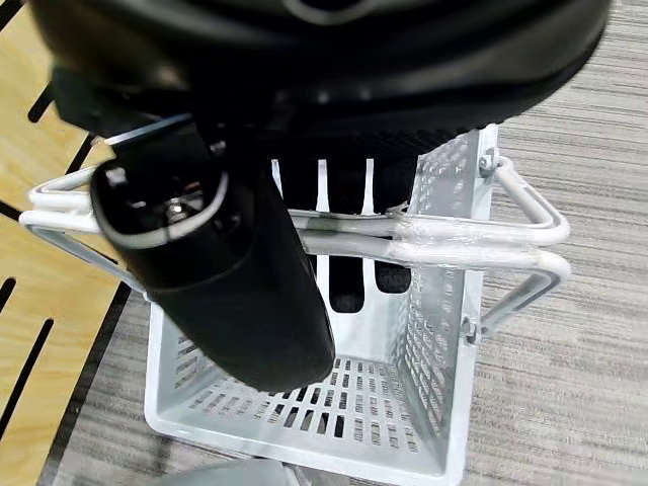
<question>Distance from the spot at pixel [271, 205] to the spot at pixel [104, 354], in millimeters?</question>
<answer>771</answer>
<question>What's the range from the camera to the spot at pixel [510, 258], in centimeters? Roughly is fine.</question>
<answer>10</answer>
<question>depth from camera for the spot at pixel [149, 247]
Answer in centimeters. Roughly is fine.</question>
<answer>5</answer>
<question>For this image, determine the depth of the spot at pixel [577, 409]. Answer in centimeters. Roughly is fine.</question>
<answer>53</answer>
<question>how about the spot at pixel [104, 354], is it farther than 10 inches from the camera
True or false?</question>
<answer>True</answer>
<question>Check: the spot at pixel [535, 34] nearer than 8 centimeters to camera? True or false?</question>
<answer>True</answer>
